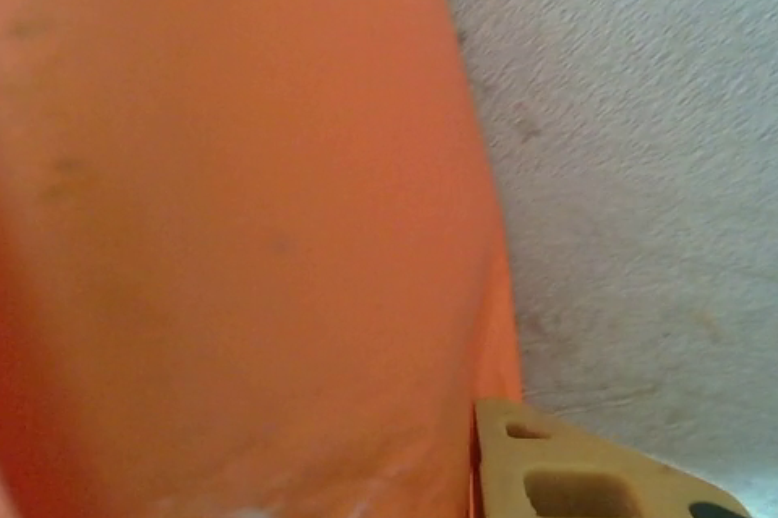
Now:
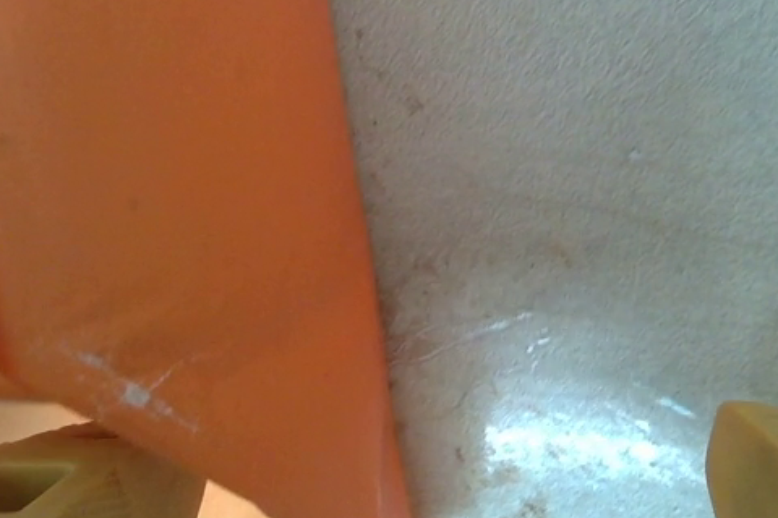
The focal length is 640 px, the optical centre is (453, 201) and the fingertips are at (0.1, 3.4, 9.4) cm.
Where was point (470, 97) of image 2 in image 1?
[603, 126]
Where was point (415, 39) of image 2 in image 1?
[535, 48]
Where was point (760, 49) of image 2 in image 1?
out of view
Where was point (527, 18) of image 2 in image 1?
[689, 30]
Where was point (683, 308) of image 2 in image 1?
out of view
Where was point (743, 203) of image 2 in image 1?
out of view
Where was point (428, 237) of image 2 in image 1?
[536, 289]
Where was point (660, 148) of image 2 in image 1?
out of view
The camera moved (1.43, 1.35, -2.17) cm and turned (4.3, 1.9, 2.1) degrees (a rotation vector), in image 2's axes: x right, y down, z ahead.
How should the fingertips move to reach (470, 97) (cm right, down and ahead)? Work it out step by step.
In image 1: (603, 126)
Lens distortion: small
Corrected for the turn = (603, 126) rotated by (-4.3, -1.9, -2.1) degrees = (578, 170)
Shift in x = 578 - 470 = 108 px
Pixels from centre = 578 - 453 = 125 px
Depth = (focal length * move right - pixels from centre * move ahead) / shift = (640 * 1.43 - 125 * (-2.17)) / 108 = (915.2 - (-271.25)) / 108 = 1186.45 / 108 = 11.0 cm
Right of the camera = (x - centre x) * depth / focal length = (470 - 453) * 11.0 / 640 = 0.3 cm
Down from the camera = (y - centre y) * depth / focal length = (97 - 201) * 11.0 / 640 = -1.8 cm
Offset = (right, down, depth) - fingertips = (0.3, -1.8, 11.0) - (0.1, 3.4, 9.4) = (0.2, -5.2, 1.6) cm
If I closed now, would that point be between the fingertips? no
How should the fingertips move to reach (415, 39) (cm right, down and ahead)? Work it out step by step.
In image 1: (535, 48)
Lens distortion: small
Corrected for the turn = (535, 48) rotated by (-4.3, -1.9, -2.1) degrees = (508, 96)
Shift in x = 508 - 415 = 93 px
Pixels from centre = 508 - 453 = 55 px
Depth = (focal length * move right - pixels from centre * move ahead) / shift = (640 * 1.43 - 55 * (-2.17)) / 93 = (915.2 - (-119.35)) / 93 = 1034.55 / 93 = 11.1 cm
Right of the camera = (x - centre x) * depth / focal length = (415 - 453) * 11.1 / 640 = -0.7 cm
Down from the camera = (y - centre y) * depth / focal length = (39 - 201) * 11.1 / 640 = -2.8 cm
Offset = (right, down, depth) - fingertips = (-0.7, -2.8, 11.1) - (0.1, 3.4, 9.4) = (-0.8, -6.2, 1.7) cm
If I closed now, would that point be between the fingertips? no
